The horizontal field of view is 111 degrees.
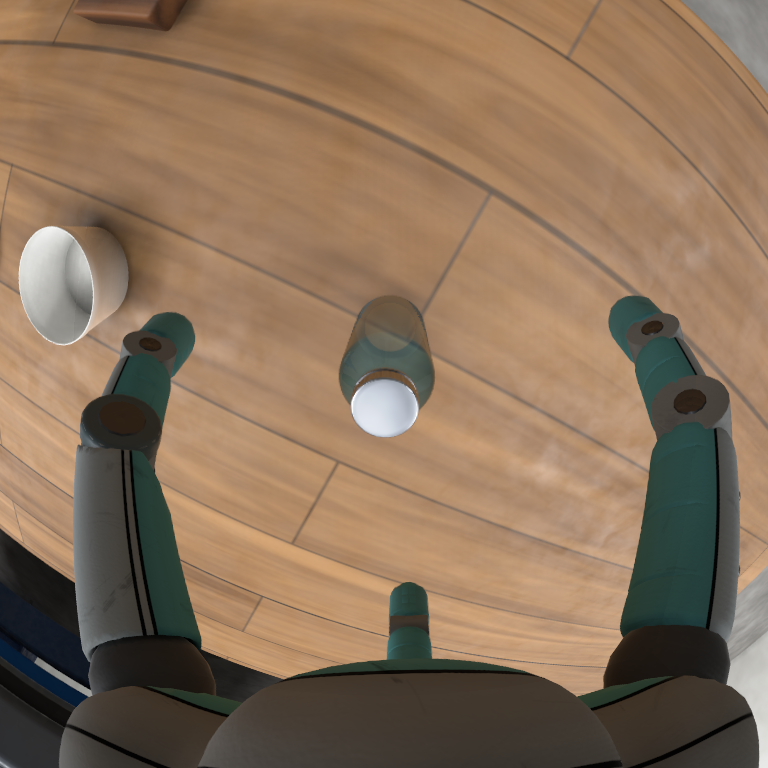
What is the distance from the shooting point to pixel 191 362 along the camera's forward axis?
31.7cm

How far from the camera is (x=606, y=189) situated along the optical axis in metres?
0.244

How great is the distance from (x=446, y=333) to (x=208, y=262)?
0.639 feet

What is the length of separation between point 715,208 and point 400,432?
337mm

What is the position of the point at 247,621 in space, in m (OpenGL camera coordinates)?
(-0.201, -0.349, -0.488)

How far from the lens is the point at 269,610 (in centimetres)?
46.9

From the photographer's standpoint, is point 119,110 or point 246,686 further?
point 246,686

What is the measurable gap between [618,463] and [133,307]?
483 mm

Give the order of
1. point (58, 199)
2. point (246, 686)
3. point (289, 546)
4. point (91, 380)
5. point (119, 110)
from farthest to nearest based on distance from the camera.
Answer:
point (246, 686) → point (289, 546) → point (91, 380) → point (58, 199) → point (119, 110)

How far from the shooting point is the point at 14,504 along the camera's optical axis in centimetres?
43.4

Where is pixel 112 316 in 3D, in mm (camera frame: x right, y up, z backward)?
(-248, 62, -300)

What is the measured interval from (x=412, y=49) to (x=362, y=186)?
0.113m

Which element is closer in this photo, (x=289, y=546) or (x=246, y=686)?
(x=289, y=546)

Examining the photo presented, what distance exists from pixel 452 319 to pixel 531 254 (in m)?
0.079

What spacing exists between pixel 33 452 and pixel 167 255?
36.6cm

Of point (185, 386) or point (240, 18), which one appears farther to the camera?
point (185, 386)

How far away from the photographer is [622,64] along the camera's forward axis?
197mm

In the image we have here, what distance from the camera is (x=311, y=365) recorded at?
314mm

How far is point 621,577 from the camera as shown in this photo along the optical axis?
42.9 cm

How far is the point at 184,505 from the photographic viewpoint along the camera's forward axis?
1.279 ft

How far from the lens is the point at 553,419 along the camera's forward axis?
12.92 inches

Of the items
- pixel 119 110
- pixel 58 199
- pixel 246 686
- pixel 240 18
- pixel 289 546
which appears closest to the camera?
pixel 240 18

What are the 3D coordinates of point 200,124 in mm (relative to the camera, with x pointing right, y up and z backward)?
(-139, 197, -233)
